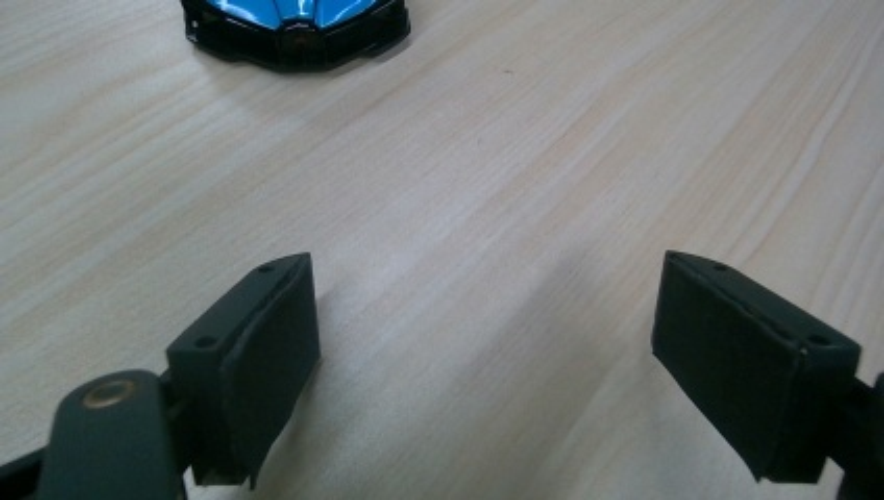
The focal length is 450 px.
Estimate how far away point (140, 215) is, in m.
0.114
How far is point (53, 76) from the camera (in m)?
0.127
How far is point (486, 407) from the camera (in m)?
0.106
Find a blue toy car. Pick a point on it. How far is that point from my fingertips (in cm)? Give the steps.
Where the fingertips would meet: pixel (480, 280), depth ≈ 11.4 cm
Blue toy car: pixel (280, 34), depth ≈ 12.7 cm
Forward = object depth − fingertip depth = 12.7 − 11.4 = 1.3 cm
Right of the fingertips ≈ -5.5 cm
Down from the fingertips ≈ -6.8 cm
Total distance = √(forward² + right² + down²) = √(1.3² + (-5.5)² + (-6.8)²) = 8.8 cm
